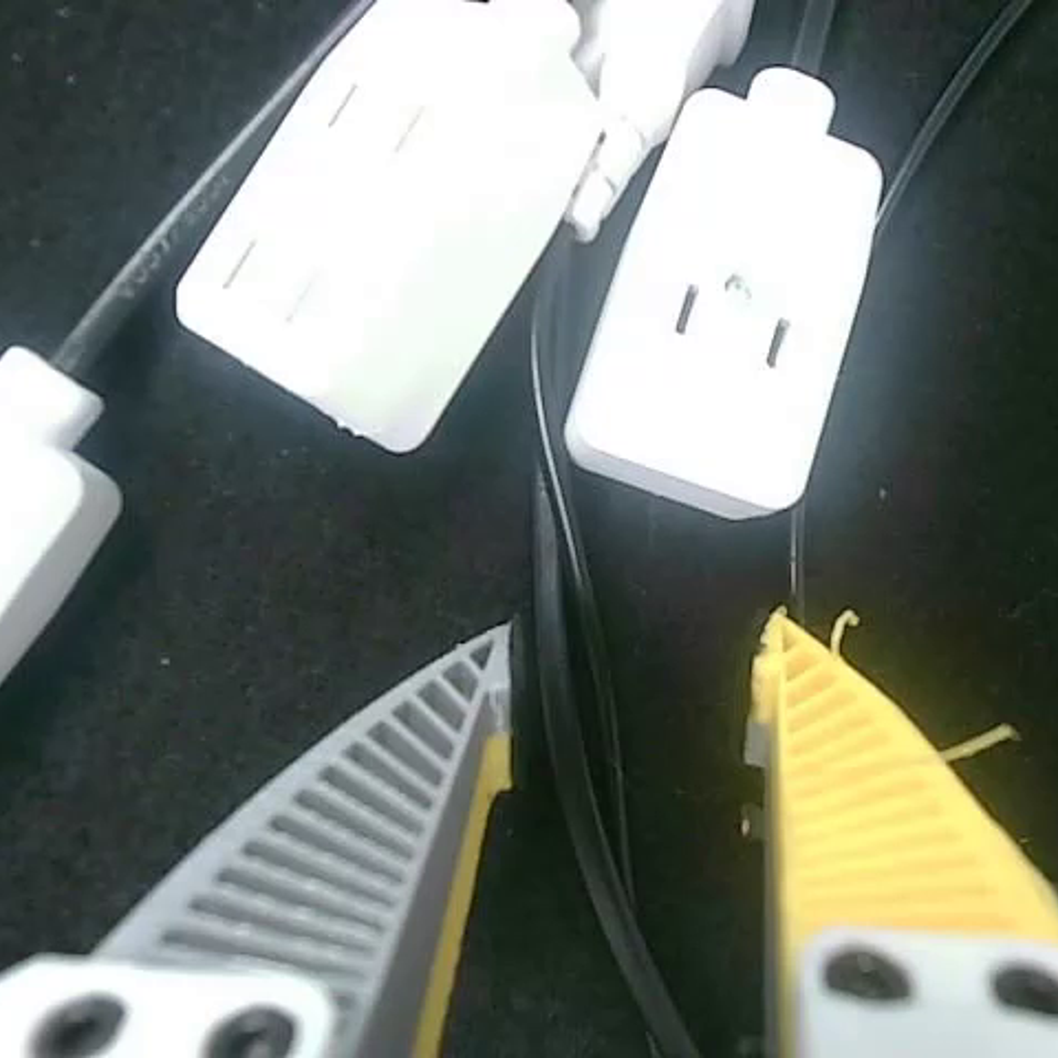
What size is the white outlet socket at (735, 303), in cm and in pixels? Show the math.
True size ≈ 5.9 cm
Endpoints: (671, 498), (811, 78)
Size in pixels = √((811 - 671)² + (498 - 78)²) = 443 px
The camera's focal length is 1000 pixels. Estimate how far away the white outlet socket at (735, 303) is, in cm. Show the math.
Distance from the camera = focal length · true size / size in pixels = 1000 · 5.9 / 443 = 13.3 cm
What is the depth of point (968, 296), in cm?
15.3
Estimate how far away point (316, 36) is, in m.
0.140
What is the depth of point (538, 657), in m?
0.139
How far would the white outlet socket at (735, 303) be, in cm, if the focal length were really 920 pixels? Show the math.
Distance from the camera = focal length · true size / size in pixels = 920 · 5.9 / 443 = 12.3 cm
